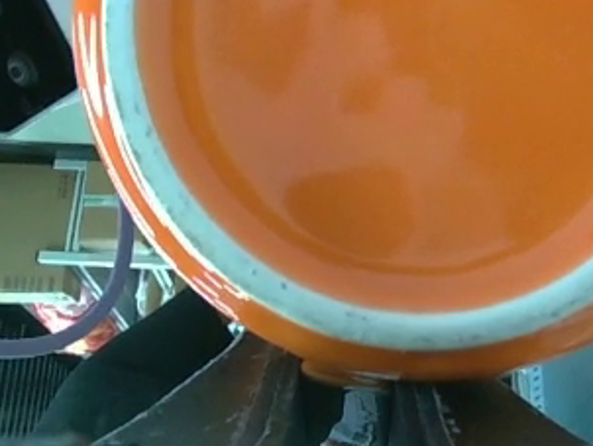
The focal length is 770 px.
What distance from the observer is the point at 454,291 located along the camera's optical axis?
0.295ft

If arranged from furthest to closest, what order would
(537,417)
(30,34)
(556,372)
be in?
(556,372) > (30,34) > (537,417)

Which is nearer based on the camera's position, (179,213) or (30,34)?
(179,213)

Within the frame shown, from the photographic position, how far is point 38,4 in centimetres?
20.6

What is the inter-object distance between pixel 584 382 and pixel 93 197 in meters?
2.328

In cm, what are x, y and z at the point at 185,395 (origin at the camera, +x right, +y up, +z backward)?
(-1.3, -2.0, -9.1)

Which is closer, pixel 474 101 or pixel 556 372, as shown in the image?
pixel 474 101

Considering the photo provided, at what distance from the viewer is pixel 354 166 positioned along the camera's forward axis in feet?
0.309

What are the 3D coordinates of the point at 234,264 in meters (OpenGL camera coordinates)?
(-0.007, -0.005, -0.091)

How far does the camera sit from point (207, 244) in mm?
91

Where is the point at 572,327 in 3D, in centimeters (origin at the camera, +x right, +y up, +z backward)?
(3.2, -1.2, -8.8)

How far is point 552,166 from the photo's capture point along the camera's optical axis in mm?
91

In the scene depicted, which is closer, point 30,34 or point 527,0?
point 527,0

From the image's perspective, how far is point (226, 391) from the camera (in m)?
0.092

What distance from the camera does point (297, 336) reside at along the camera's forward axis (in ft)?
0.302

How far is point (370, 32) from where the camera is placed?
0.094 m

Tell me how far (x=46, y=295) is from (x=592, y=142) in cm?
282.0

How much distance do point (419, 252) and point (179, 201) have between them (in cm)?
2.9

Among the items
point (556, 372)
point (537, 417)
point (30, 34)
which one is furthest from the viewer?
point (556, 372)

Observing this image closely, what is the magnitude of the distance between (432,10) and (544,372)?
82.7 centimetres

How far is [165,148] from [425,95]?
0.032 meters

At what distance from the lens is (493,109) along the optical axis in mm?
92
